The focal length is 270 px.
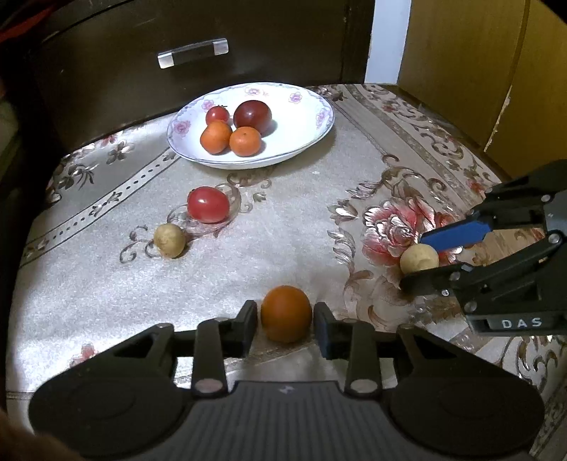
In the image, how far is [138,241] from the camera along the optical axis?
20.3 cm

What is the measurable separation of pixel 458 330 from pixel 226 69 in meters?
0.396

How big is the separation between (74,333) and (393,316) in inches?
9.49

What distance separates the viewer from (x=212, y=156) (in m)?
0.252

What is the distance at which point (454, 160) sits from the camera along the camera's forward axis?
263mm

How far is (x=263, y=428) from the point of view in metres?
0.045

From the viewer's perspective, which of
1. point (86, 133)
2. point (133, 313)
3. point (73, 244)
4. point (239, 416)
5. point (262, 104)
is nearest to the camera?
point (239, 416)

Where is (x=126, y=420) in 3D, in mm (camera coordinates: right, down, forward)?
(-34, 38, 40)

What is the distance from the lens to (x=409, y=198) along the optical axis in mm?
227

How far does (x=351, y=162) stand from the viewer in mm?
257

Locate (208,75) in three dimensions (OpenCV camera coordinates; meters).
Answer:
(-0.106, -0.235, 0.297)

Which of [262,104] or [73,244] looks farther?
[262,104]

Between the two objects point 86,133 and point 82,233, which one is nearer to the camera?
point 82,233

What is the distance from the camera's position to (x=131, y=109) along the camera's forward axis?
0.950 feet

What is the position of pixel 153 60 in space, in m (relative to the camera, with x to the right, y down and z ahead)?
(-0.171, -0.241, 0.247)

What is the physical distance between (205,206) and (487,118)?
0.778 metres

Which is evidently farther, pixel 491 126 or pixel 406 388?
pixel 491 126

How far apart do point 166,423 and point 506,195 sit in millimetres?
216

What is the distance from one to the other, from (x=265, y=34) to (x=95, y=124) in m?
0.271

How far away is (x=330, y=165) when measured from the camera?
0.255 meters

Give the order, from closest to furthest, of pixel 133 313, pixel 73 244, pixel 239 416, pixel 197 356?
pixel 239 416
pixel 197 356
pixel 133 313
pixel 73 244

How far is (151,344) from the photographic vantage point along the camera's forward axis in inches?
3.09

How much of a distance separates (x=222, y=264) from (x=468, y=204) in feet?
0.793
